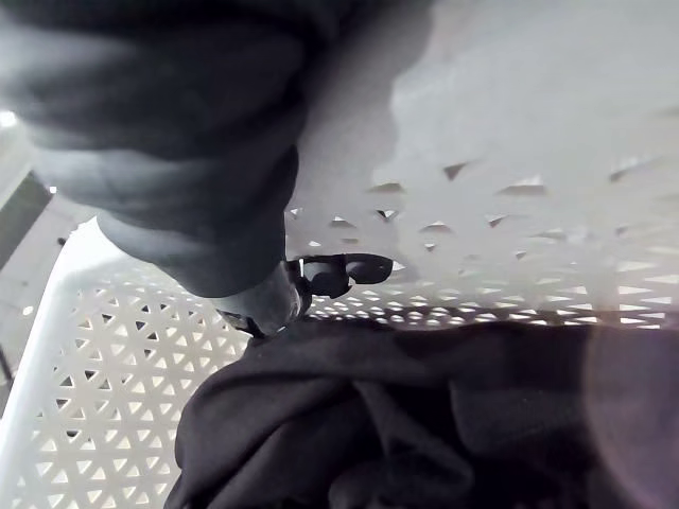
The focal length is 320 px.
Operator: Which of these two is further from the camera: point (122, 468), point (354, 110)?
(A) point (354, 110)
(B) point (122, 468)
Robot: (B)
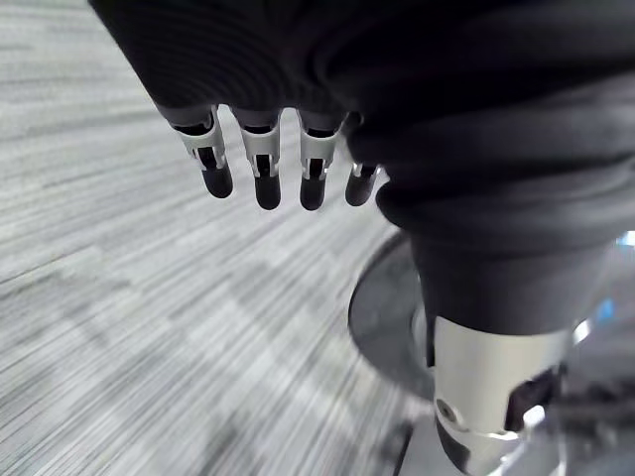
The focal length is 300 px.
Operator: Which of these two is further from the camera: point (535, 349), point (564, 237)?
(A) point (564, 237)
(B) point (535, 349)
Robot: (B)
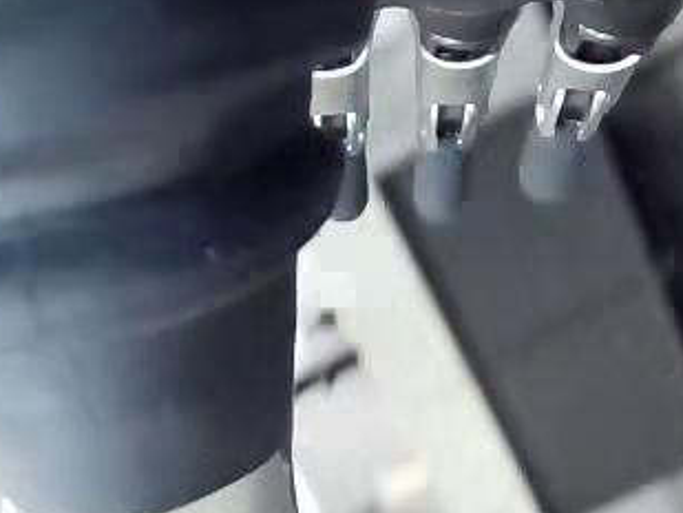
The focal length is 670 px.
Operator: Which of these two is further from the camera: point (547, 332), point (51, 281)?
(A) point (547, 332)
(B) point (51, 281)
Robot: (A)
